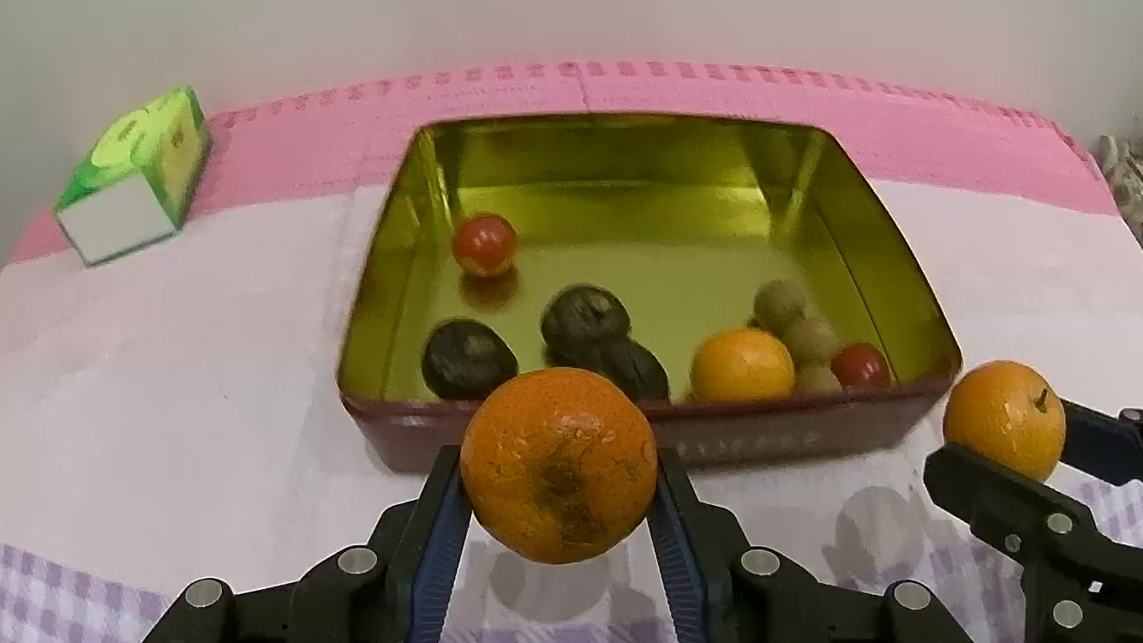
[request] If the green tissue box at pixel (127, 197) had to be moved to sit on the centre marker, should it go right or left?
[reply] Right.
[request] If they were exactly equal in size, which would fill less of the frame: the orange at pixel (560, 453) or the small red fruit at pixel (484, 243)?
[reply] The small red fruit.
[request] Is the strip of image to the left of the green tissue box at pixel (127, 197) narrower than the strip to its right?
[reply] Yes.
